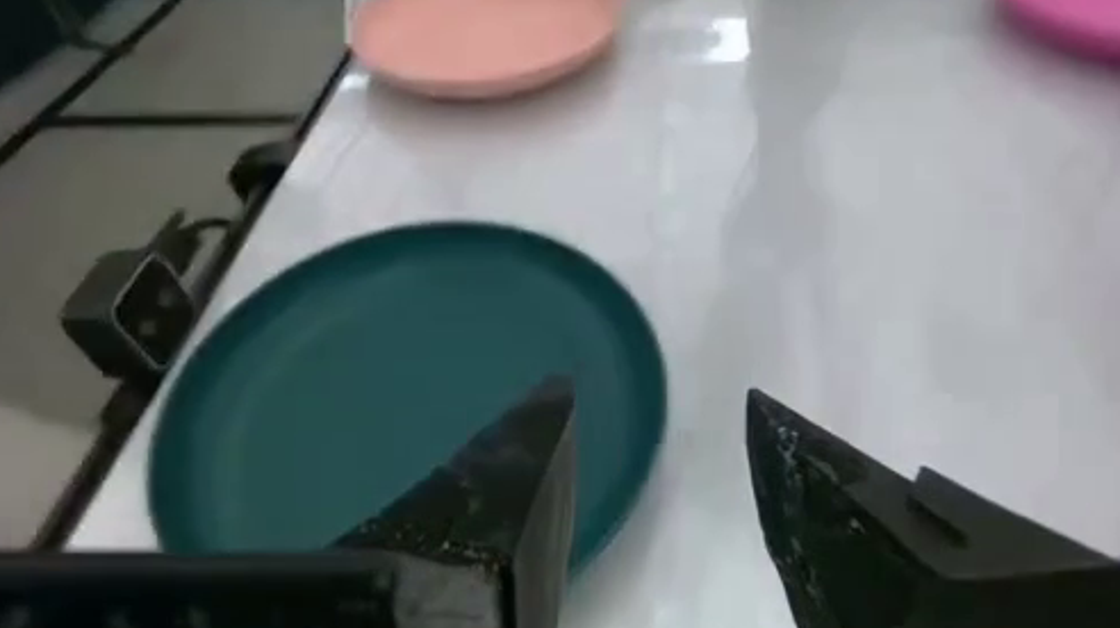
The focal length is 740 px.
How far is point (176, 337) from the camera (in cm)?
33.5
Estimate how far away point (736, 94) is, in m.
0.458
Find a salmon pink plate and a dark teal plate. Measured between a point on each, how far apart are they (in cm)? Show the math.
Salmon pink plate: at (481, 28), depth: about 53.2 cm
Dark teal plate: at (401, 337), depth: about 32.9 cm
Difference across the image: about 20.6 cm
Depth difference = 53.2 - 32.9 = 20.3 cm
Straight-line distance = sqrt(difference across the image^2 + depth difference^2) = sqrt(20.6^2 + 20.3^2) = 28.9 cm
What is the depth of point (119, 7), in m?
2.574
